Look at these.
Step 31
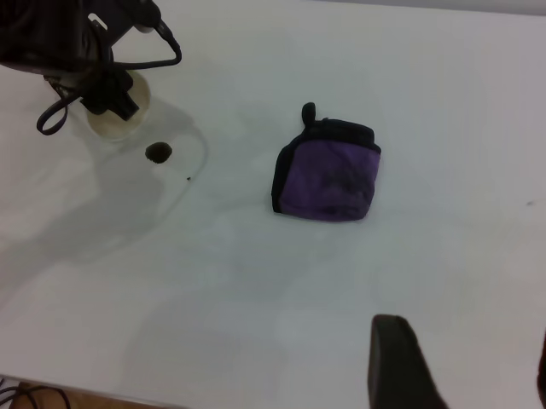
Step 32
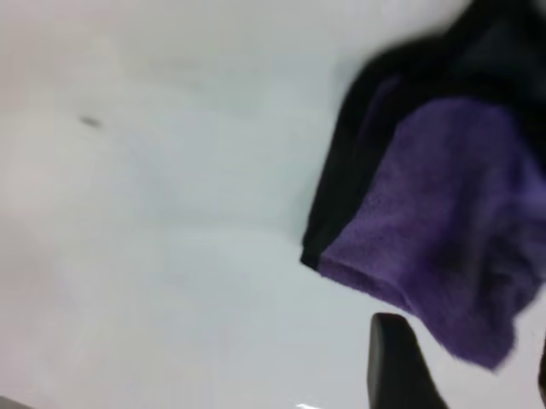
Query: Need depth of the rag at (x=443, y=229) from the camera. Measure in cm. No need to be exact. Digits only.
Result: 21
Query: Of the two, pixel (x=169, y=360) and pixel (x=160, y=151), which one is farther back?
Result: pixel (x=169, y=360)
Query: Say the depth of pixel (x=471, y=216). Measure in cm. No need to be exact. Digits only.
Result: 20
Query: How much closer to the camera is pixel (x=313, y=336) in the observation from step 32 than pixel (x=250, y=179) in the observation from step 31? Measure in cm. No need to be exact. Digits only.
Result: 31
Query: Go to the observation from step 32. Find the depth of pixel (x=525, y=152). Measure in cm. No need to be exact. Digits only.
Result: 18
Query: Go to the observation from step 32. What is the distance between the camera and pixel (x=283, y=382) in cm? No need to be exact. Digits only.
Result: 30
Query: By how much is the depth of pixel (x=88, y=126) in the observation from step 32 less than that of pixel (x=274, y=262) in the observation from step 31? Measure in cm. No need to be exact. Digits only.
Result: 29
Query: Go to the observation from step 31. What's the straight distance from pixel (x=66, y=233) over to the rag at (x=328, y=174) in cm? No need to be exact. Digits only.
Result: 29
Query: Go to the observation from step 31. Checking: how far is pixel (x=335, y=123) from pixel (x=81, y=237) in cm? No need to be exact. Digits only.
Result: 31
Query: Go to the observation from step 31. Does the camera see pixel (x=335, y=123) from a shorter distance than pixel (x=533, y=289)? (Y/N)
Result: N
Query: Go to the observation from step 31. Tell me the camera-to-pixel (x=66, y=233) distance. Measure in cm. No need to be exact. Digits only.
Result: 56
